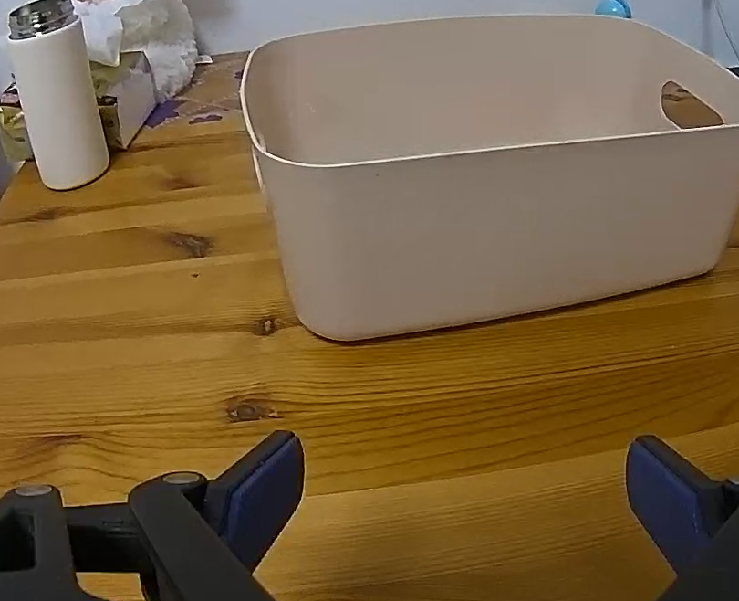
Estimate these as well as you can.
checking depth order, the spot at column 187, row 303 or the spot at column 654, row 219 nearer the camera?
The nearer to the camera, of the spot at column 187, row 303 and the spot at column 654, row 219, is the spot at column 654, row 219.
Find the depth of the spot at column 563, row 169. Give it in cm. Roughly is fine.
The camera sees the spot at column 563, row 169 at a depth of 30 centimetres.
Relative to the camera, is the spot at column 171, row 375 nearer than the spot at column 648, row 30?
Yes
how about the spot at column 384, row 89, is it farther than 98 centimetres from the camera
No
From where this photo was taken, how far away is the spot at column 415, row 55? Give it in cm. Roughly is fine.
From the viewpoint of this photo, the spot at column 415, row 55 is 46 centimetres away.
